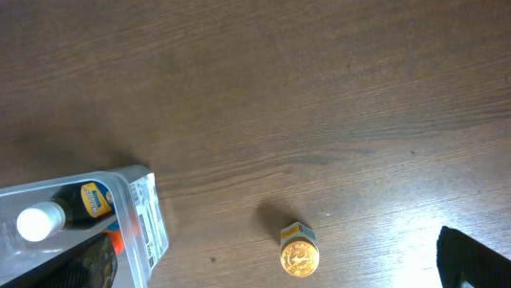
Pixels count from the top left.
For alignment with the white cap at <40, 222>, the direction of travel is left.
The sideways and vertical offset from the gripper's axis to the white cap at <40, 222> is 0.187 m left and 0.100 m down.
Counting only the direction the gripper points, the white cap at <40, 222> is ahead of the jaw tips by 0.130 m.
